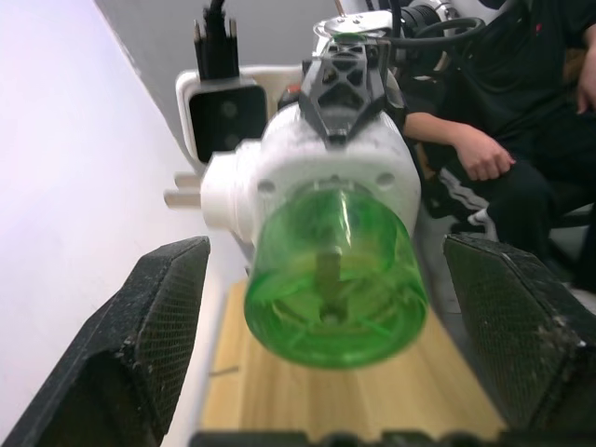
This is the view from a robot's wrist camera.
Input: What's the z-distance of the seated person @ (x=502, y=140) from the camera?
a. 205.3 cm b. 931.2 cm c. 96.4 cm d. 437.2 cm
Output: c.
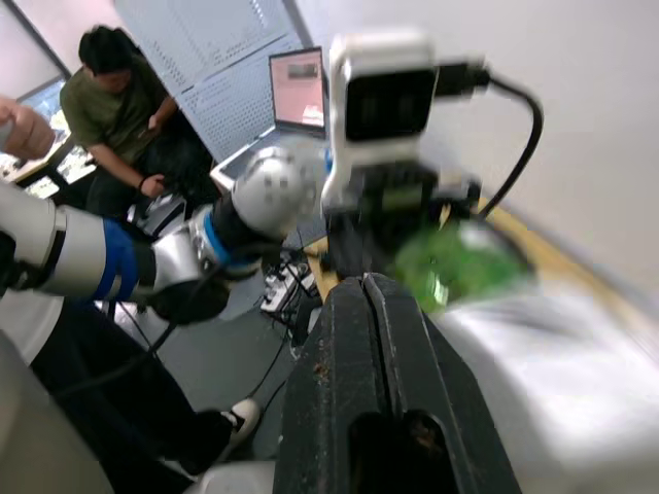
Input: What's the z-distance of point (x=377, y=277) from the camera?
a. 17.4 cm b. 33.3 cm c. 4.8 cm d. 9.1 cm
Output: d.
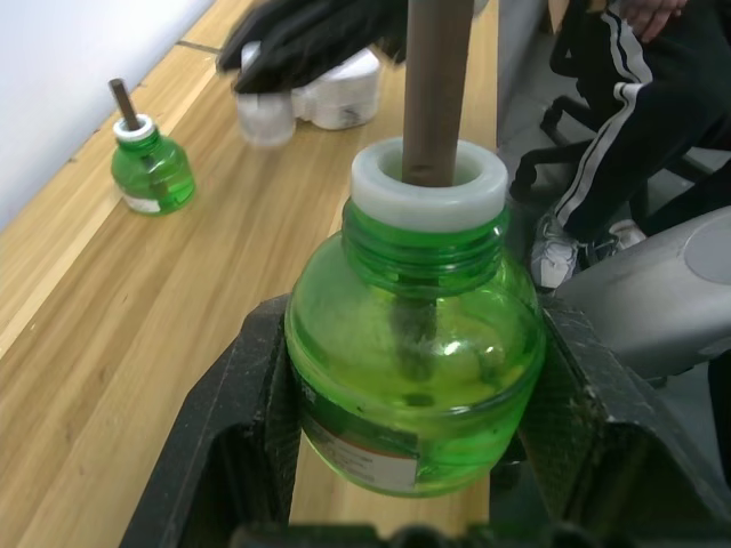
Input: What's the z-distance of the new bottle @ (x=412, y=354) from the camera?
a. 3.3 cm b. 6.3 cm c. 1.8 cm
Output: b.
